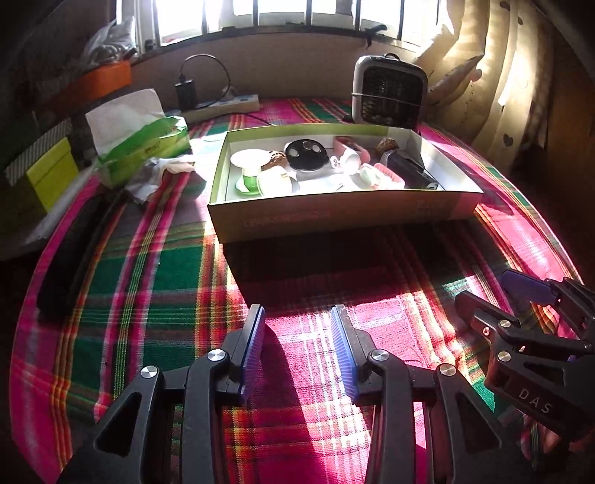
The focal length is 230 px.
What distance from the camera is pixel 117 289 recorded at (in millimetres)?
136

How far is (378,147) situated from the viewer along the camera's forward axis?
23.4cm

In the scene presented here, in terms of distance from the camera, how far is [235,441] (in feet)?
0.27

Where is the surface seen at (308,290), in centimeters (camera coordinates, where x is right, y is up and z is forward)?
(0.7, -2.3, 14.1)

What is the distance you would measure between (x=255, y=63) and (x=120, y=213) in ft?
1.72

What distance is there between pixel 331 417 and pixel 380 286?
3.39 inches

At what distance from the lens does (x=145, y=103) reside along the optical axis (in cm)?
21.9

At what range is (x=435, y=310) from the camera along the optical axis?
12.9 cm

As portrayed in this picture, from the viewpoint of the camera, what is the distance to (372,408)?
93 millimetres

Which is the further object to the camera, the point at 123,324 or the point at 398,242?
the point at 398,242

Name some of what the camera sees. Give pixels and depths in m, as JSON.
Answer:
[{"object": "black disc", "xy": [307, 155], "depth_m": 0.220}, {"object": "white cup", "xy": [250, 164], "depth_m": 0.174}, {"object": "tissue pack", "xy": [143, 143], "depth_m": 0.231}, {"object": "heater", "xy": [389, 95], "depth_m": 0.267}, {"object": "plaid cloth", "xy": [149, 283], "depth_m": 0.141}]

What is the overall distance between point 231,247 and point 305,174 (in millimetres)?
111

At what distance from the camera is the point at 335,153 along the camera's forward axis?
25.4cm

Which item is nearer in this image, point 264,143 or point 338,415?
point 338,415

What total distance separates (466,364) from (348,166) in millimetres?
199

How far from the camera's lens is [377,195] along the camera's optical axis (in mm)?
148

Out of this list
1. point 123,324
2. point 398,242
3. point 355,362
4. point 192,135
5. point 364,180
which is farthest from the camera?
point 192,135

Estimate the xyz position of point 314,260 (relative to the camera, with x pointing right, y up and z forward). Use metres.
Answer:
(0.012, -0.005, 0.155)
